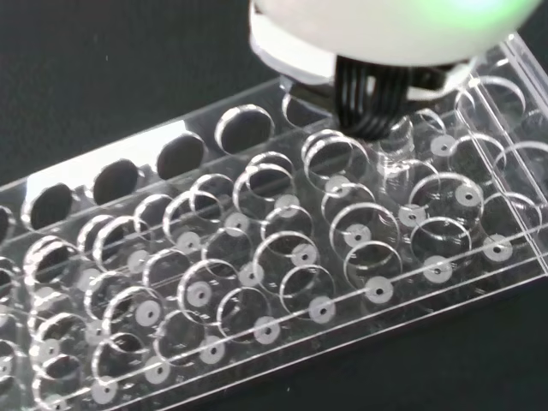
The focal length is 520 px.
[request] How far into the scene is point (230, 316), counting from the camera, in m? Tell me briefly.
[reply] The depth of point (230, 316) is 0.219 metres.
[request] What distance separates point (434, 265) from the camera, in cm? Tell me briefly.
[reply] Point (434, 265) appears at a camera distance of 20.8 centimetres.
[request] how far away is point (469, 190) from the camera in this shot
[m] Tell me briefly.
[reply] The camera is separated from point (469, 190) by 0.216 metres.
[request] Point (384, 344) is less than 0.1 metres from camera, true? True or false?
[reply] False
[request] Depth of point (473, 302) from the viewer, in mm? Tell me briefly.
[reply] The distance from the camera to point (473, 302) is 201 millimetres.
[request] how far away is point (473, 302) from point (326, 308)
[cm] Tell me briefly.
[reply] Measured point to point, point (326, 308) and point (473, 302) are 5.6 centimetres apart.
